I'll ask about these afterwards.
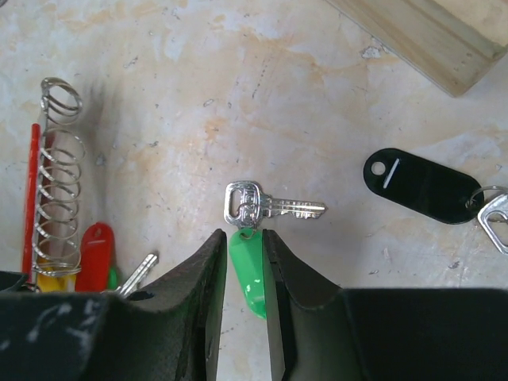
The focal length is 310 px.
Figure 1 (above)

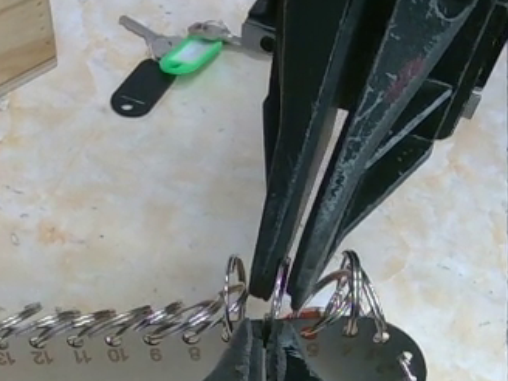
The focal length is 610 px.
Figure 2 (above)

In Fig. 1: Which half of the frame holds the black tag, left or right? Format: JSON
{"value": "right"}
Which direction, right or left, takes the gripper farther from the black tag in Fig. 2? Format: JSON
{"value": "right"}
